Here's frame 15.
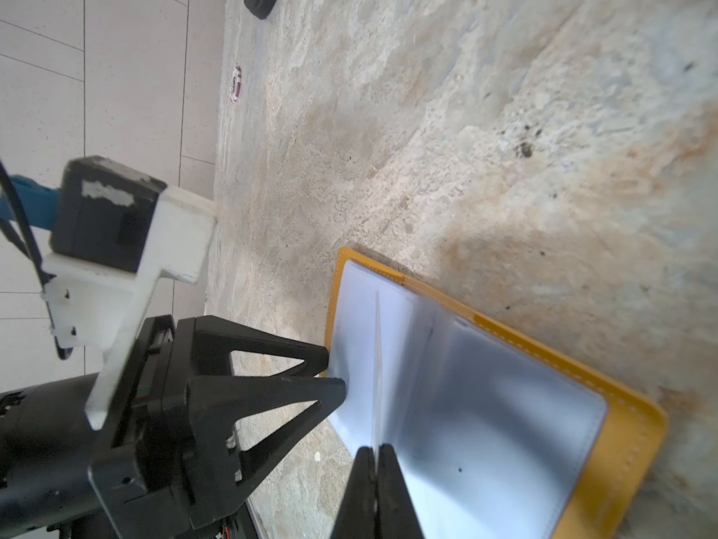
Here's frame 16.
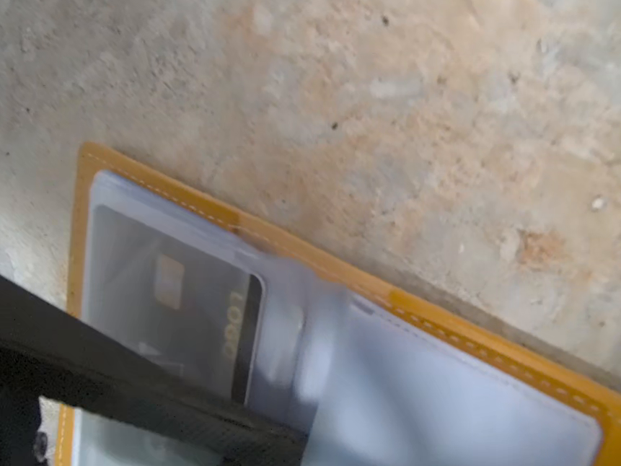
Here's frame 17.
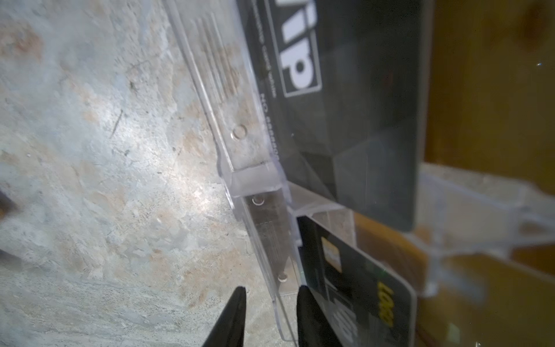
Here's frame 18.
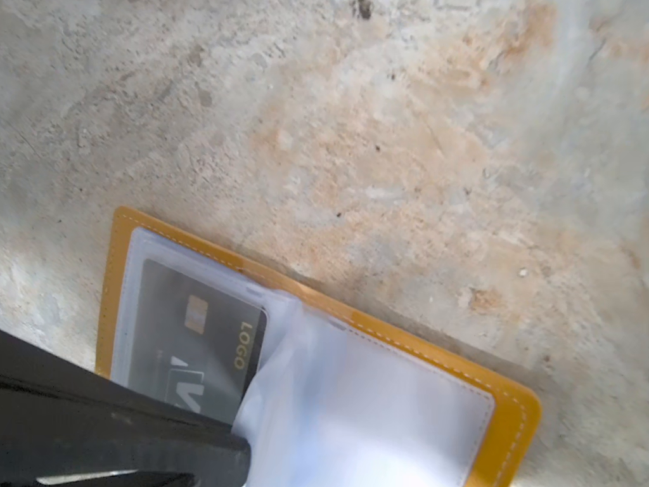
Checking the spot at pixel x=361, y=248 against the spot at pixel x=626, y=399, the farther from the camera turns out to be the spot at pixel x=361, y=248.
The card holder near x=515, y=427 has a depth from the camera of 112 mm.
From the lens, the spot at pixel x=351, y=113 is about 136 mm away.
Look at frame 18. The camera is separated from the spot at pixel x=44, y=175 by 204 mm.
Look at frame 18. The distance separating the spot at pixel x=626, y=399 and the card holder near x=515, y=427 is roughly 29 mm.
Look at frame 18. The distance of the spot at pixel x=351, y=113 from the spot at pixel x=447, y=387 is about 82 mm.
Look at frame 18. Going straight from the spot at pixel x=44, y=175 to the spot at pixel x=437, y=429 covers 193 mm.
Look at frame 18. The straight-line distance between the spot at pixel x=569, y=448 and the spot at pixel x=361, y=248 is 80 mm.
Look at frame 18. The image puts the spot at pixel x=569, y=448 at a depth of 106 mm.
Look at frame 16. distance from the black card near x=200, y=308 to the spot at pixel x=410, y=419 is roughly 66 mm
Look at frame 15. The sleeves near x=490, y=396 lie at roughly 109 mm from the camera.
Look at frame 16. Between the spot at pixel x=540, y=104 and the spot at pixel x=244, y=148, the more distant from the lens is the spot at pixel x=244, y=148.
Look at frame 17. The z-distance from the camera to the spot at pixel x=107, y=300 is 160 mm.
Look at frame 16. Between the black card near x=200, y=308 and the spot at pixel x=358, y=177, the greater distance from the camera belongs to the black card near x=200, y=308.
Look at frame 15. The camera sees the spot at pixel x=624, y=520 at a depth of 80 mm.
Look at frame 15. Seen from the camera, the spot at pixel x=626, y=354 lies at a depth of 83 mm.
